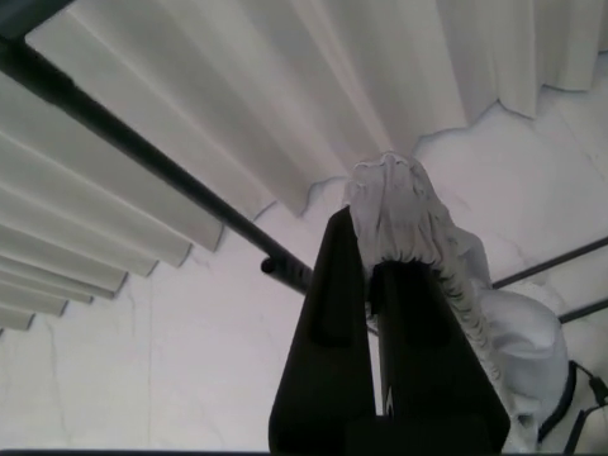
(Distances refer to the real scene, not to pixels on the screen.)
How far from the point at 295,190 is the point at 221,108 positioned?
0.425 meters

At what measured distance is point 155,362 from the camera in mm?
1526

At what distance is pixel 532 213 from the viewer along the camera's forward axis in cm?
113.4

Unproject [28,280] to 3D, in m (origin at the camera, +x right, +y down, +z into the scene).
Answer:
(-1.043, 0.201, 1.608)

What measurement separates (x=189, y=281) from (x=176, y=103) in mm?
781

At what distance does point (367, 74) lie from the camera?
3.529ft

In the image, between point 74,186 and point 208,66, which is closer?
point 208,66

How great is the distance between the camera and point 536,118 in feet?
4.065

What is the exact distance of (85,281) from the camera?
1.642 meters

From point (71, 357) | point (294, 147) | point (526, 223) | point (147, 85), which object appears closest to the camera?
point (147, 85)

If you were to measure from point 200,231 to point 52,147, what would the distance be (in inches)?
21.97

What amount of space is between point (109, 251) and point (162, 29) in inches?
35.65

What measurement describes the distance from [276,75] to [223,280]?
78.6cm

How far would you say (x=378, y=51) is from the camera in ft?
3.465

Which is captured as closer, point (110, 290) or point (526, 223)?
point (526, 223)

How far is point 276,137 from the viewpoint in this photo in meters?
1.277

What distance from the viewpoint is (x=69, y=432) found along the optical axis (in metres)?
1.582

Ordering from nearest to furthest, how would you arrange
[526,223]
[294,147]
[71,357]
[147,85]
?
[147,85], [526,223], [294,147], [71,357]

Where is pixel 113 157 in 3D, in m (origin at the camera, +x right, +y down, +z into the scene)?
(-0.548, -0.203, 1.215)

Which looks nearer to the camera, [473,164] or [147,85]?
[147,85]

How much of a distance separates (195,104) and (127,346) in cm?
103.4

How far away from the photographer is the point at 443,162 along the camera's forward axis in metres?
1.321

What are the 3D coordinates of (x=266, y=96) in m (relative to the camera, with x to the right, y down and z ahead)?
(-0.100, -0.361, 1.138)
